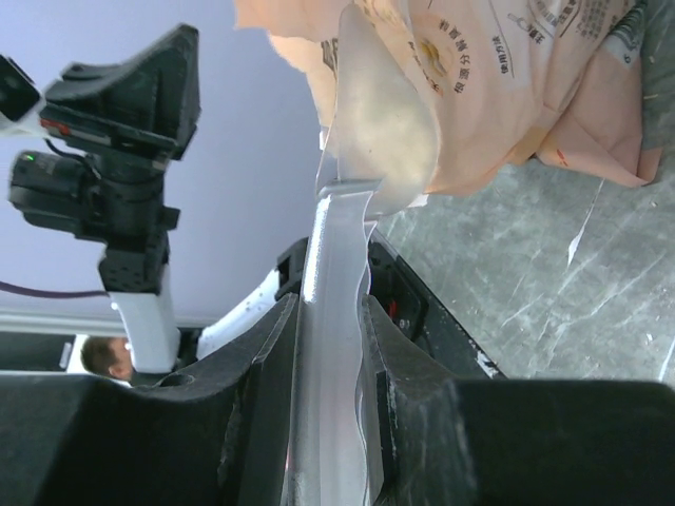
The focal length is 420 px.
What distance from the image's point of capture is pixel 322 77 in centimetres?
19.5

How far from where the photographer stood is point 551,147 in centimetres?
25.5

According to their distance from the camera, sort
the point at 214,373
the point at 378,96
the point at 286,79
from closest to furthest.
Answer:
the point at 214,373, the point at 378,96, the point at 286,79

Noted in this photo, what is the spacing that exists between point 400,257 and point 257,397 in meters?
0.485

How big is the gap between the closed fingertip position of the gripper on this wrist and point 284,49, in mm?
125

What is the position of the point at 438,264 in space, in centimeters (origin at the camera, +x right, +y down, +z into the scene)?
(10.1, 1.4, 45.1)

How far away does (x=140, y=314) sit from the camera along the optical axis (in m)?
0.484

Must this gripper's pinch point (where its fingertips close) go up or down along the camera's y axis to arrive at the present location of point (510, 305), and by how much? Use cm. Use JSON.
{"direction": "down", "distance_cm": 2.5}

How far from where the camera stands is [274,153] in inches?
29.44

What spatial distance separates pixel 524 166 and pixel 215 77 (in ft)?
1.797

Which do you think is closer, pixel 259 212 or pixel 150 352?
pixel 150 352

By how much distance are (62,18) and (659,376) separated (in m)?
0.817

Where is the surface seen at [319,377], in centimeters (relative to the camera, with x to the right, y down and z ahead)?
(-0.8, 3.8, 12.2)

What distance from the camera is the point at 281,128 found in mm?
734

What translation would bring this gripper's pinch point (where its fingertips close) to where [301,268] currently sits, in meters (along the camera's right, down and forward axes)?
(-0.046, 0.002, 0.334)

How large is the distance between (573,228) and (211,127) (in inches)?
24.06

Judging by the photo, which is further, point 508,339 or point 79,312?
point 79,312

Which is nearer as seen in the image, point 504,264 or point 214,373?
point 214,373

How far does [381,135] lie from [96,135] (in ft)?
0.835

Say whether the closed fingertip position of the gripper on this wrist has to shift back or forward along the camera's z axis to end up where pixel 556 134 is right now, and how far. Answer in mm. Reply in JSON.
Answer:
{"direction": "forward", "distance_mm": 98}

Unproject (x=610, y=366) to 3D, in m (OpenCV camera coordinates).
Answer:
(0.153, 0.067, 0.238)

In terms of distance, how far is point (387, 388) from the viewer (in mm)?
69

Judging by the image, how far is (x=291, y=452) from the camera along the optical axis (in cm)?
11.3

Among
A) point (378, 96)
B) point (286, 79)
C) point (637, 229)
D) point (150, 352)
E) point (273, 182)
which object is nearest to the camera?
point (378, 96)

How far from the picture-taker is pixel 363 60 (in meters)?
0.160

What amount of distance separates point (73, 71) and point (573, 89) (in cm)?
35.8

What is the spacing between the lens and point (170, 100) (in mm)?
308
